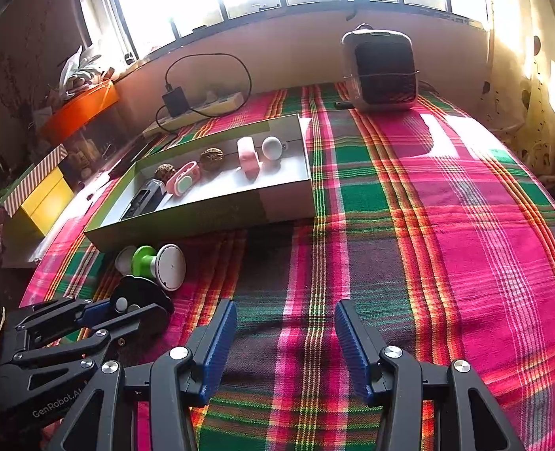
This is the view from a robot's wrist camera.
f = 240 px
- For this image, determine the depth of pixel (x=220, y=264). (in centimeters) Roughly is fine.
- 18 cm
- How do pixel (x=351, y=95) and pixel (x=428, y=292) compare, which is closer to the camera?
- pixel (x=428, y=292)
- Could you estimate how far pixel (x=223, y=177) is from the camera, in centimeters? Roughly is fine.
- 27 cm
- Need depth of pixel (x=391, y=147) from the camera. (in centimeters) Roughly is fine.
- 24 cm
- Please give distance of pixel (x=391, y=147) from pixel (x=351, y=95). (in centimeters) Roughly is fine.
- 14 cm
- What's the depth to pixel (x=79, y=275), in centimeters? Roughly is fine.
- 22 cm
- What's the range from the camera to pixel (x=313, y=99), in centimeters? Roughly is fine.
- 42 cm
